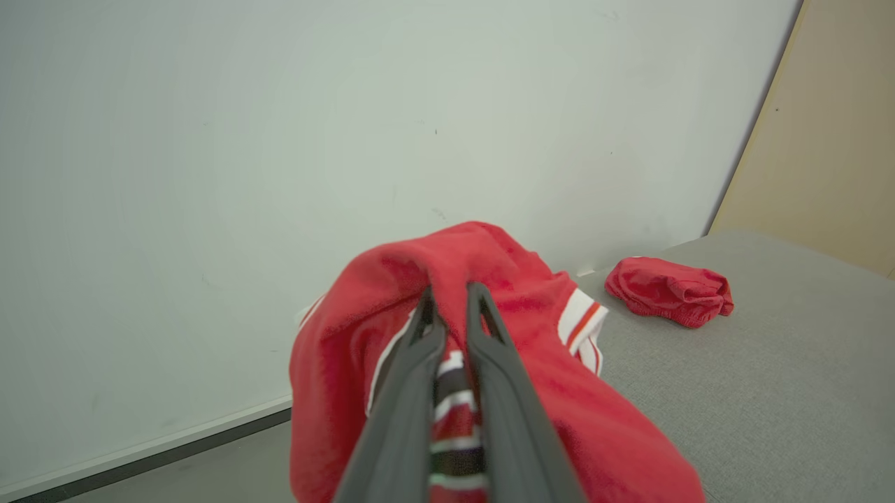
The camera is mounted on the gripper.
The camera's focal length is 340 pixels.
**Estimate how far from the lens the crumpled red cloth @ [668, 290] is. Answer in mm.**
It's about 530 millimetres away.

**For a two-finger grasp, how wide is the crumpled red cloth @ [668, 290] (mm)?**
Approximately 89 millimetres.

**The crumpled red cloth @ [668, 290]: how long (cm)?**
It's about 21.0 centimetres long.

